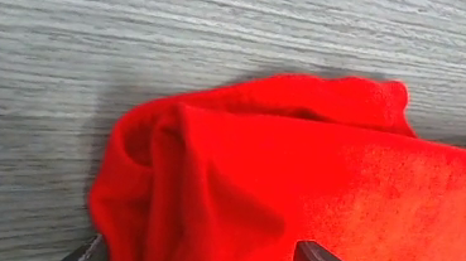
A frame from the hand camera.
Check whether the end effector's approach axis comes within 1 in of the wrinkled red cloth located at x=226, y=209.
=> Yes.
